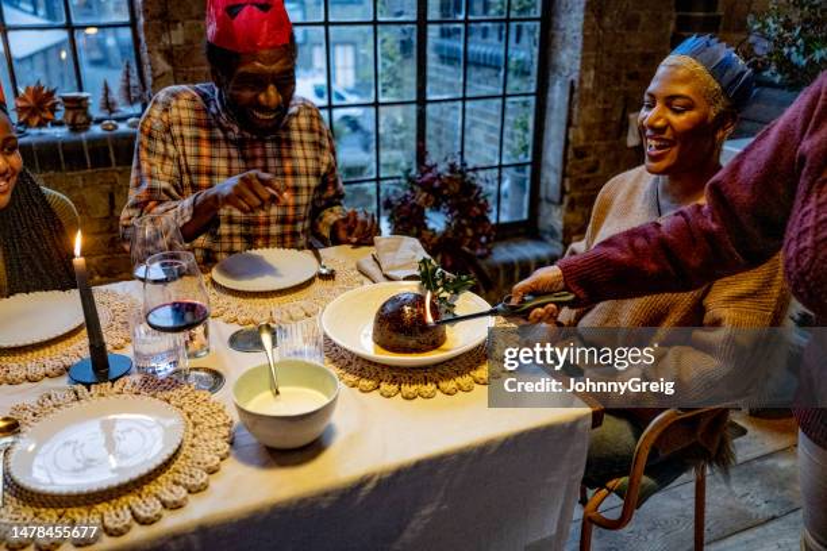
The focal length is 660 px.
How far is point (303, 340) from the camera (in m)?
1.237
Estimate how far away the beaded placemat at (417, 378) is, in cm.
111.4
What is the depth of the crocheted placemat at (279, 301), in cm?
139.0
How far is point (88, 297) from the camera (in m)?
1.065
